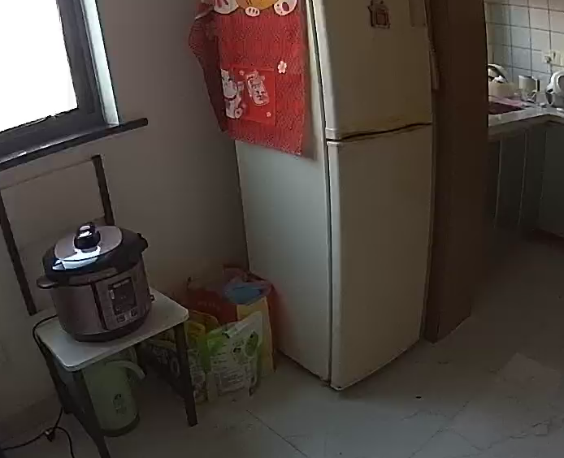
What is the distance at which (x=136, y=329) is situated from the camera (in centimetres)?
131.1

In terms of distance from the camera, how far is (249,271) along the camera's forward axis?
1953 millimetres

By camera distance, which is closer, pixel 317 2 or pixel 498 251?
pixel 317 2

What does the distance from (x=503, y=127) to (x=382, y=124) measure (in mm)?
1022

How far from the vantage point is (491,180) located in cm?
225.4

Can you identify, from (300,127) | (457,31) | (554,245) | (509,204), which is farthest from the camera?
(554,245)

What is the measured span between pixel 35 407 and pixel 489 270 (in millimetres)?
2264

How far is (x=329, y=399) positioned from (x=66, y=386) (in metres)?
0.91

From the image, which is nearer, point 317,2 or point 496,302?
point 317,2

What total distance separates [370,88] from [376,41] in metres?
0.14

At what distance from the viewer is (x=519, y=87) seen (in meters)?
2.96

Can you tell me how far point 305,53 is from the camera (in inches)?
51.63

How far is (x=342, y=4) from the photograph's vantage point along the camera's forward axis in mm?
1239

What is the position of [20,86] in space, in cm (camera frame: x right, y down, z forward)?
(-82.2, -52.1, 146.5)

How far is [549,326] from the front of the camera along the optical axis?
6.687 ft

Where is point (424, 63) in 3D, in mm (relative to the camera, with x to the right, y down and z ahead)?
(468, -545, 1512)

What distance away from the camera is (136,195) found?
64.88 inches

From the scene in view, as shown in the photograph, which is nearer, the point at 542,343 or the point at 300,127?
the point at 300,127

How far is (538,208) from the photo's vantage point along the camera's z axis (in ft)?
9.39

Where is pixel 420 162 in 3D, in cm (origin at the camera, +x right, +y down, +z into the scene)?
(45.9, -23.6, 161.3)

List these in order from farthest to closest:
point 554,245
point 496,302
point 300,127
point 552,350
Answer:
point 554,245, point 496,302, point 552,350, point 300,127

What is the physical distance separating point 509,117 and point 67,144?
78.60 inches

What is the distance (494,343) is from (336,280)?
0.89 m
